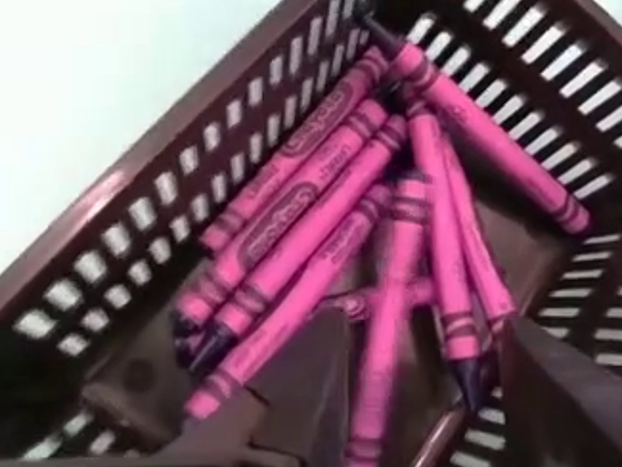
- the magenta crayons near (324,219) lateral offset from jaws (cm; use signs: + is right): -2.3
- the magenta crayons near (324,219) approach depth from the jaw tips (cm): 5.4
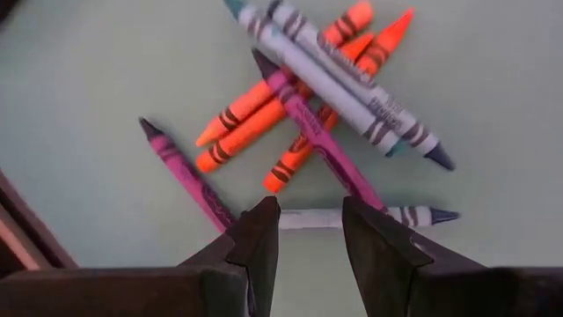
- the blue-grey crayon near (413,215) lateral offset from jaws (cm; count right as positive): 4.3
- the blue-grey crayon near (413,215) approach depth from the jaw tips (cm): 0.6
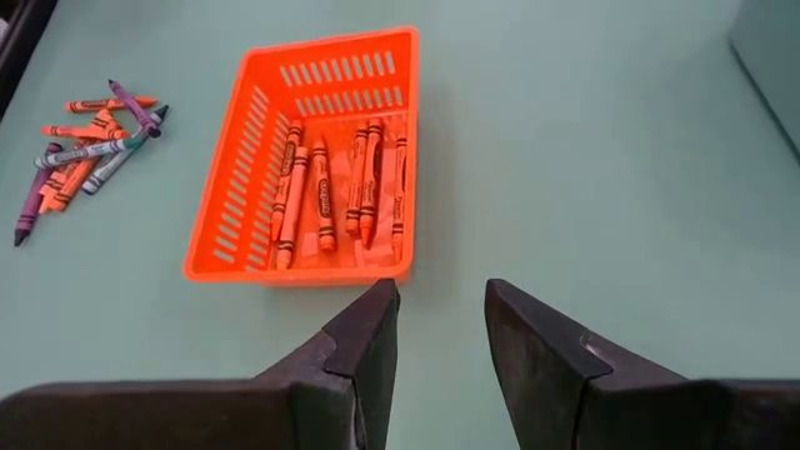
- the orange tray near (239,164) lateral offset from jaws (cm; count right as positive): -11.0
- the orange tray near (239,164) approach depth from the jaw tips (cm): 14.6
